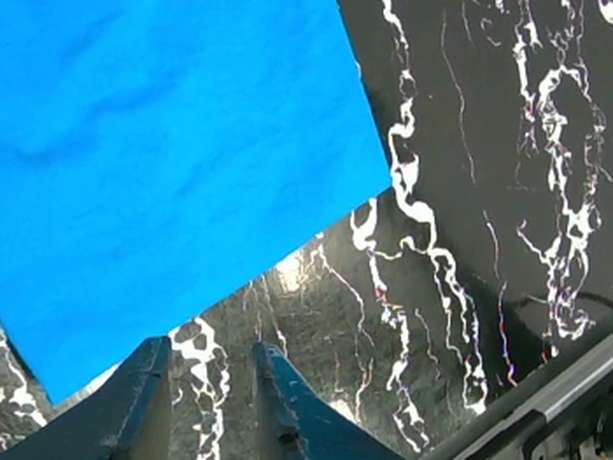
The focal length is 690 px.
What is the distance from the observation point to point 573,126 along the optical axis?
527 millimetres

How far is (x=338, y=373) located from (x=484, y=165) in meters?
0.172

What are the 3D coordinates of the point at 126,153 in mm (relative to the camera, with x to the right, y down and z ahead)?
(-84, -36, 314)

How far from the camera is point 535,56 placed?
1.608ft

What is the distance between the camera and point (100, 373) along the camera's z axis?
1.054 ft

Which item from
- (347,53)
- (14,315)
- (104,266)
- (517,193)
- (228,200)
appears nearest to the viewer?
(14,315)

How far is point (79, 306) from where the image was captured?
0.311 m

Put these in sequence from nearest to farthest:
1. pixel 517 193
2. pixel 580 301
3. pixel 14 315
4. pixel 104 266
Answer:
pixel 14 315
pixel 104 266
pixel 517 193
pixel 580 301

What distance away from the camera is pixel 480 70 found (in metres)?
0.462

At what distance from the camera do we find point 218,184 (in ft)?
1.130

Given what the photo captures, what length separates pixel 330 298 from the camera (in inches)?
16.53

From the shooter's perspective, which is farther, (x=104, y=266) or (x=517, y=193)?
(x=517, y=193)

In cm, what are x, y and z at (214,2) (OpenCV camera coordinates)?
(-4.5, -11.0, 33.3)

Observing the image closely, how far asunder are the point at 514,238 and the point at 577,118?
0.102 m

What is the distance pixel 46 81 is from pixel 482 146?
0.968ft

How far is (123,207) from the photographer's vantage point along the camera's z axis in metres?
0.317

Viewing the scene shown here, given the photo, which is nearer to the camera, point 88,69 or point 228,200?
point 88,69

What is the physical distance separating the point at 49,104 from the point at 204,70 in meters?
0.078

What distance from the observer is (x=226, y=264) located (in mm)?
353

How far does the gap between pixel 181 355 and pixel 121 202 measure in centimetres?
9.8

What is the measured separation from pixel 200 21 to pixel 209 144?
0.058 m

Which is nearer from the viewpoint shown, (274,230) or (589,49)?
(274,230)

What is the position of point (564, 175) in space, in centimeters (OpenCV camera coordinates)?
(18.7, -3.9, 53.0)
